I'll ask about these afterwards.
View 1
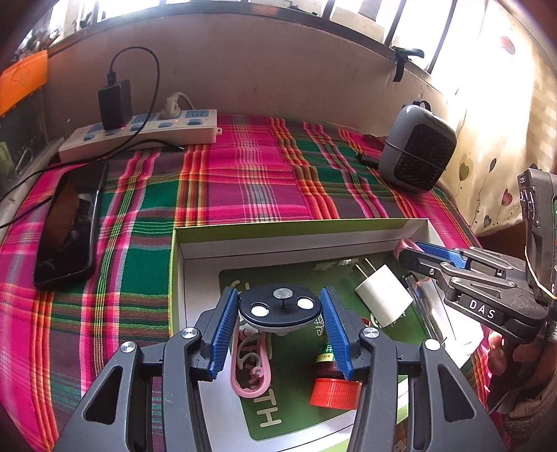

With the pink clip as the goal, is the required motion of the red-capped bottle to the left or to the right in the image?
left

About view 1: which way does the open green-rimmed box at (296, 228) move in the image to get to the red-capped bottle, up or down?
down

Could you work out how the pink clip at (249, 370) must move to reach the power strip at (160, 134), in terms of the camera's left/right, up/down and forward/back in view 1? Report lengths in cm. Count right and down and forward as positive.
[-13.5, -20.8, +11.8]

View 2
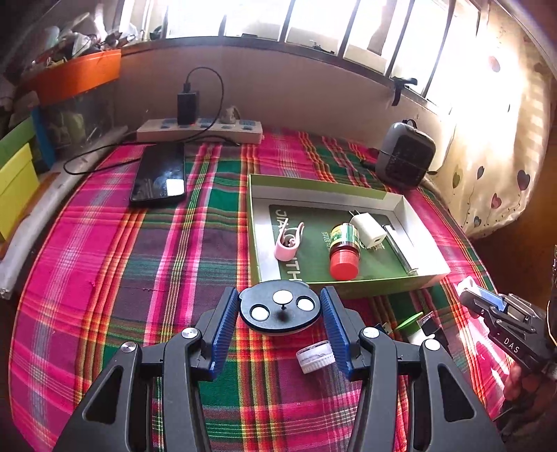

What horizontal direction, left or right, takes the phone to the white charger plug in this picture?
right

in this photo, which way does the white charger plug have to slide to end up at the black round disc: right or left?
left

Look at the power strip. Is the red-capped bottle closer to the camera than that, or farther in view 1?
closer

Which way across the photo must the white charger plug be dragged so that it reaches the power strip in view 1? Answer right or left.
left

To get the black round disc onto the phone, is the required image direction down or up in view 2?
up

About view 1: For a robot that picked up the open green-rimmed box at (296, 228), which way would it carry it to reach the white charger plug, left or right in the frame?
right

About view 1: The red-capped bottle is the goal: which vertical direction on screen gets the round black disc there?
down

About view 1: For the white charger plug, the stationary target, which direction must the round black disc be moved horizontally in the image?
right

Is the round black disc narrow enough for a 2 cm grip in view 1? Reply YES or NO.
NO.

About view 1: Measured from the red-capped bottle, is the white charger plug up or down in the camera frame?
up

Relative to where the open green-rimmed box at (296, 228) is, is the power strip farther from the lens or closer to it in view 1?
farther

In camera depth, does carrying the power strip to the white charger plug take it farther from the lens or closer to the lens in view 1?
closer

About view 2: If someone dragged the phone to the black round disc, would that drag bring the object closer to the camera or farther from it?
closer

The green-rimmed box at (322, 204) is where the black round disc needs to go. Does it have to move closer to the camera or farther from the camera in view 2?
farther

